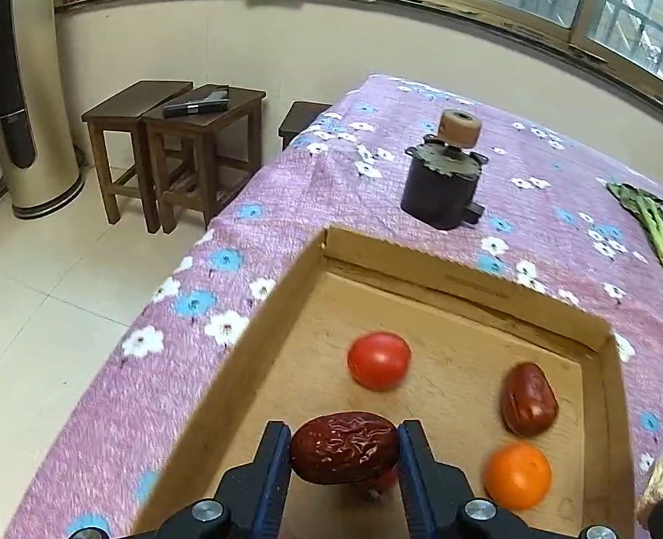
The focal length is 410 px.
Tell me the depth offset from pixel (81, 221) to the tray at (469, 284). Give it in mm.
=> -1221 mm
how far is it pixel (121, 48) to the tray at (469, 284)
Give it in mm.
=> 1704 mm
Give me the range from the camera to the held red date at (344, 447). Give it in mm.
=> 105 mm
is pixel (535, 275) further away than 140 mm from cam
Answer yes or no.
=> yes
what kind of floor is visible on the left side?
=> pale tiles
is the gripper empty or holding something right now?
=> holding something
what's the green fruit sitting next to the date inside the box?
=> it's orange, not green
